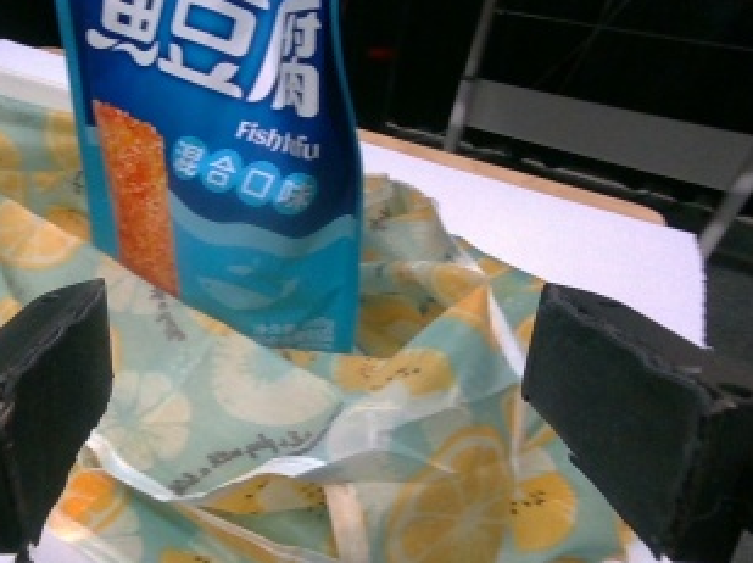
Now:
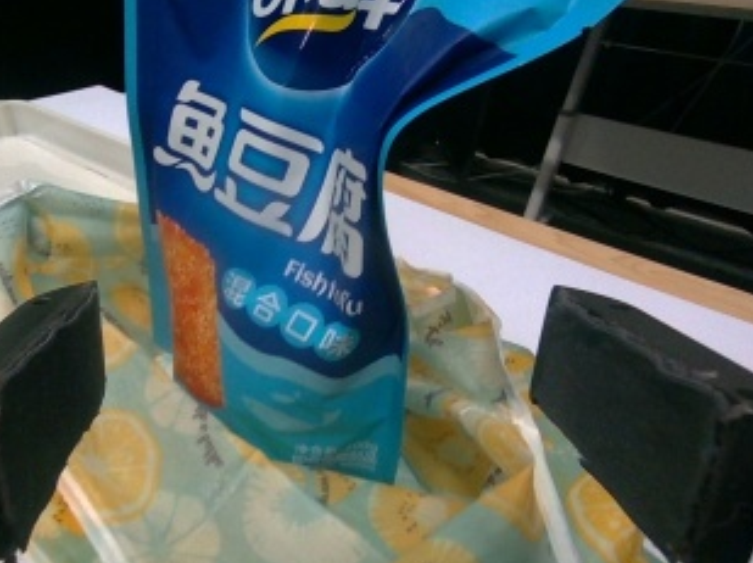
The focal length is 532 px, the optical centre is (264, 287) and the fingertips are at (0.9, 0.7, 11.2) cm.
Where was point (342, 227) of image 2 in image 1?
[295, 70]
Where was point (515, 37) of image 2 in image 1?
out of view
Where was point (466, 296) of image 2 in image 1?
[402, 189]
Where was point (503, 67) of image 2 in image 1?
out of view
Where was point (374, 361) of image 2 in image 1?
[329, 223]
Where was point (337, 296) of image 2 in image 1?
[293, 145]
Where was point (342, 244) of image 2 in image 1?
[296, 88]
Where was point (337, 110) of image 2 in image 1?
out of view
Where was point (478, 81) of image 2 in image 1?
out of view
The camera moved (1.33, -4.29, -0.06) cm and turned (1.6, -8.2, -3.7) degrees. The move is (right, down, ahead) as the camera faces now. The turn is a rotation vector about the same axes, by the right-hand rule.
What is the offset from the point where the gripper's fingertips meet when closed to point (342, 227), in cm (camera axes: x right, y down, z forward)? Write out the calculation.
Match in image 1: (295, 70)
Lens distortion: small
Corrected for the turn = (295, 70) rotated by (-1.6, 8.2, 3.7) degrees = (385, 88)
Disparity in y = 88 - 227 = -139 px
Pixels from centre = 88 - 287 = -199 px
Depth = (focal length * move down - pixels from centre * move ahead) / disparity = (532 * (-4.29) - (-199) * (-0.06)) / (-139) = (-2282.28 - 11.94) / (-139) = -2294.22 / (-139) = 16.5 cm
Right of the camera = (x - centre x) * depth / focal length = (342 - 264) * 16.5 / 532 = 2.4 cm
Down from the camera = (y - centre y) * depth / focal length = (227 - 287) * 16.5 / 532 = -1.9 cm
From the fingertips = (right, down, depth) - fingertips = (2.4, -1.9, 16.5) - (0.9, 0.7, 11.2) = (1.5, -2.6, 5.3) cm
Between the fingers? no
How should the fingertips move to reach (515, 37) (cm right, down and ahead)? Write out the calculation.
Match in image 1: out of view, so can't triangulate
Depth: about 12.9 cm
Right of the camera = (x - centre x) * depth / focal length = (515 - 264) * 12.9 / 532 = 6.1 cm
Down from the camera = (y - centre y) * depth / focal length = (37 - 287) * 12.9 / 532 = -6.1 cm
From the fingertips = (right, down, depth) - fingertips = (6.1, -6.1, 12.9) - (0.9, 0.7, 11.2) = (5.2, -6.8, 1.7) cm
Between the fingers? no
